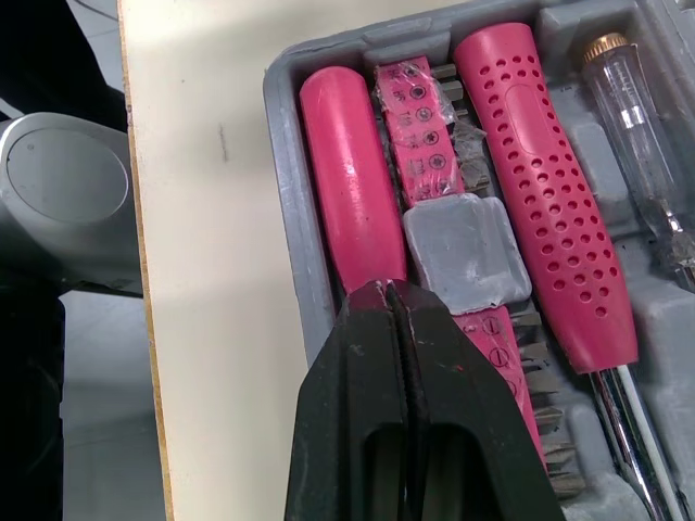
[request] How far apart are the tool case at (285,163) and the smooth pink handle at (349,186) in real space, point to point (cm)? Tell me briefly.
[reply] roughly 1.9 centimetres
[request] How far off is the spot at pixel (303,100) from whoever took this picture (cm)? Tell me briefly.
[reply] It's 11.9 centimetres away.
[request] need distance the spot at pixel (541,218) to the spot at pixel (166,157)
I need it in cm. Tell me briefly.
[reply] I get 14.2 centimetres.
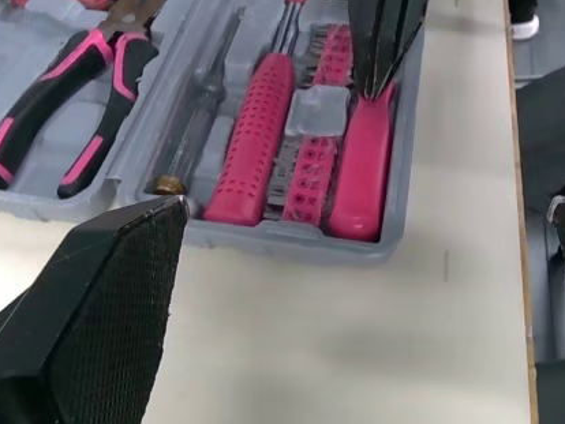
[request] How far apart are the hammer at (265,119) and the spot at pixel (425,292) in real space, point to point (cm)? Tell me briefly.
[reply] roughly 11.0 centimetres
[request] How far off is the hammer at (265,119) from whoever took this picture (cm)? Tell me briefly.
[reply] It's 24.3 centimetres away.
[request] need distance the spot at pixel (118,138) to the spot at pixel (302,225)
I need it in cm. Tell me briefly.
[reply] I get 9.1 centimetres.
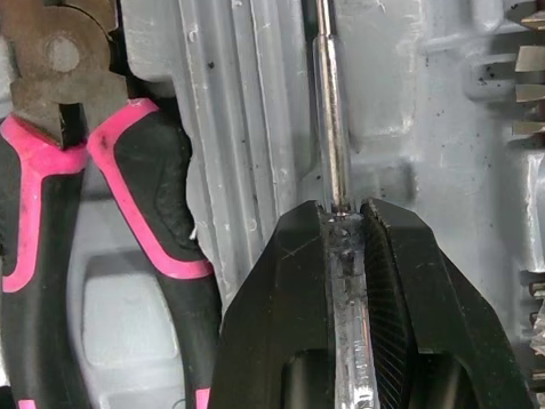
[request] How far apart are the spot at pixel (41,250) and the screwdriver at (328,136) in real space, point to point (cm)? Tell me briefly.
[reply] roughly 7.1 centimetres
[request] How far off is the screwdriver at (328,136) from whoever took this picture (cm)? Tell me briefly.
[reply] It's 9.7 centimetres away.
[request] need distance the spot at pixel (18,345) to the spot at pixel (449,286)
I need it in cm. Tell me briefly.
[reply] I get 10.1 centimetres.
